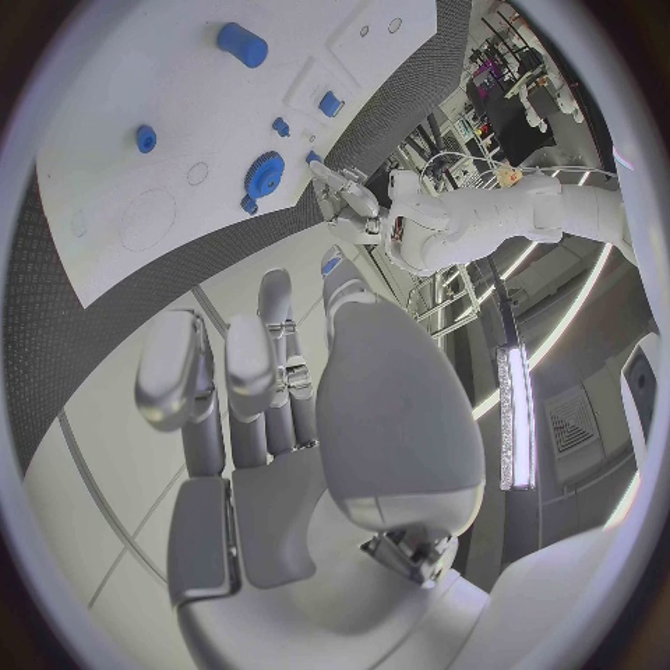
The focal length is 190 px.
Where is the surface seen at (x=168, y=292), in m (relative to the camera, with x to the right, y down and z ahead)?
(-0.262, -0.056, 0.239)

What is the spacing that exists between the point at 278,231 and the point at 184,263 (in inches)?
10.42

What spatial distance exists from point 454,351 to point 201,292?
3.51 meters

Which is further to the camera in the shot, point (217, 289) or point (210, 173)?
point (217, 289)

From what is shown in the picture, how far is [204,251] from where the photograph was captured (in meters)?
0.26

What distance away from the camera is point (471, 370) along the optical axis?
7.753 ft

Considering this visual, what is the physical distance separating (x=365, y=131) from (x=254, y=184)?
0.909 ft

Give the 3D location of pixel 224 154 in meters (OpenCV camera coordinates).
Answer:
(-0.111, -0.153, 0.146)

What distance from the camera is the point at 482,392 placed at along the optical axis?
203.6cm

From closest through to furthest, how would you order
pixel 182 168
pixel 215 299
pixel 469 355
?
pixel 182 168
pixel 215 299
pixel 469 355

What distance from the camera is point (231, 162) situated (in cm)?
16.3

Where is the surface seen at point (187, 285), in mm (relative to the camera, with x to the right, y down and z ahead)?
(-256, -72, 281)

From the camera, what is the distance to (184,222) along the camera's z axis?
17.3 cm

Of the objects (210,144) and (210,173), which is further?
(210,173)

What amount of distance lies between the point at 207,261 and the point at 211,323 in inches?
32.37

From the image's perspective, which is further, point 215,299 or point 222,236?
point 215,299

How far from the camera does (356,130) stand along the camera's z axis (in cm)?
29.0

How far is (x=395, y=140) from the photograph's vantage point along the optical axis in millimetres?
446

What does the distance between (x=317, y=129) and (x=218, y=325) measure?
1008mm

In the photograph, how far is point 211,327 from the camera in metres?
0.95

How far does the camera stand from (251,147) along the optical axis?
0.550 feet

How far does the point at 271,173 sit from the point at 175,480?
1165mm

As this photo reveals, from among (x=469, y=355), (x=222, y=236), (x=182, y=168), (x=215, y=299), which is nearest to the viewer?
(x=182, y=168)
